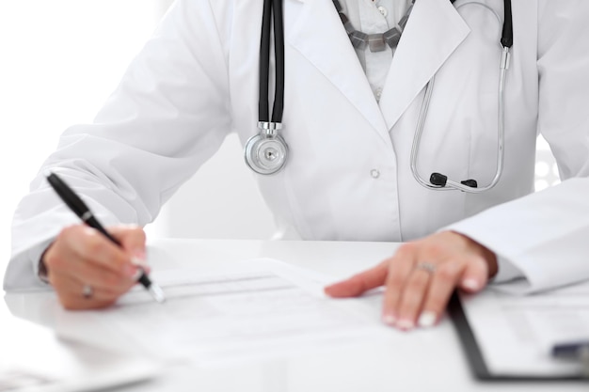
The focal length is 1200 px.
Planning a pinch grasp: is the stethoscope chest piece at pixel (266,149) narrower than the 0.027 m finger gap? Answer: No.
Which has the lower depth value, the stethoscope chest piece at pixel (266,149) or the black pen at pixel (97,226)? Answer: The black pen.
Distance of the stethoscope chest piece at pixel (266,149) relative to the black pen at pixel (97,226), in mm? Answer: 357 mm.
